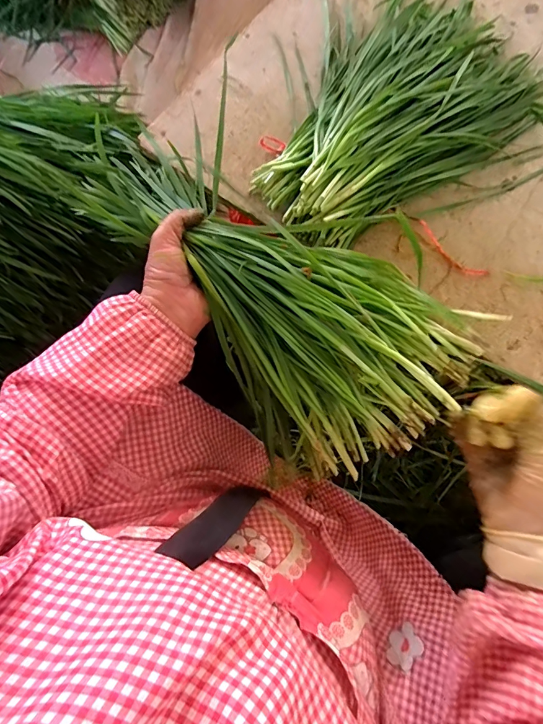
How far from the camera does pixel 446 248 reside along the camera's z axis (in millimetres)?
476

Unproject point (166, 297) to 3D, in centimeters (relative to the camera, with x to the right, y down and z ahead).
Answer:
(-8.8, -5.4, 33.5)

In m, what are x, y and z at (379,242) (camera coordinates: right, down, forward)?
(0.131, -0.145, 0.485)

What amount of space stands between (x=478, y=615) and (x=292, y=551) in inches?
5.57

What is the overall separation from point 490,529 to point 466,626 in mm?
69

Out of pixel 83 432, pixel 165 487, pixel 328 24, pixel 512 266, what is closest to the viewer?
pixel 83 432

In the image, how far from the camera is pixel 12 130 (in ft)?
1.96

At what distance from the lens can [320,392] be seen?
1.231 ft

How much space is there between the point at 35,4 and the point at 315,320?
4.121 ft

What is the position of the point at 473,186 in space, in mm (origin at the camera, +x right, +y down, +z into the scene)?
(252, -219, 501)

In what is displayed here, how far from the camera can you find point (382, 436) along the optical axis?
35.7cm

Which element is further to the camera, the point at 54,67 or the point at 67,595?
the point at 54,67

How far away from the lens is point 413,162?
1.481 ft

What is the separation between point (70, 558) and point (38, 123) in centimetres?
71.2

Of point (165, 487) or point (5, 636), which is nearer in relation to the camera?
point (5, 636)

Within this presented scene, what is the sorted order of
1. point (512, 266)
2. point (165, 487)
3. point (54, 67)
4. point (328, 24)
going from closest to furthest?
point (165, 487) < point (512, 266) < point (328, 24) < point (54, 67)

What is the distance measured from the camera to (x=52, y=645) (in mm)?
165

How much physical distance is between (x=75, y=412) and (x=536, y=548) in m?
0.34

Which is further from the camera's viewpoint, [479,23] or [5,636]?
[479,23]

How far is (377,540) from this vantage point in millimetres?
446

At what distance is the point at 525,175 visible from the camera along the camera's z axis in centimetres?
50.6

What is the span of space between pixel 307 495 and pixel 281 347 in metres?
0.26

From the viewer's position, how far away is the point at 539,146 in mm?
518
